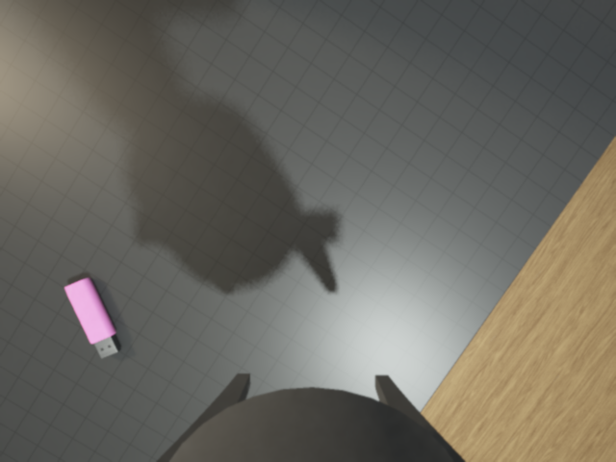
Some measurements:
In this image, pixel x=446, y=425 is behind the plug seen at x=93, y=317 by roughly 36.7 inches.
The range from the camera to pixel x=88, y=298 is 8.0 inches.
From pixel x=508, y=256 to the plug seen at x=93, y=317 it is 11.0 inches.
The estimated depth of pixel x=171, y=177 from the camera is 8.1 inches.
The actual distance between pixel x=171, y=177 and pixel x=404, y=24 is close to 7.1 inches.
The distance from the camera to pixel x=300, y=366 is 8.4 inches.
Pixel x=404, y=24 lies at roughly 7.8 inches from the camera.
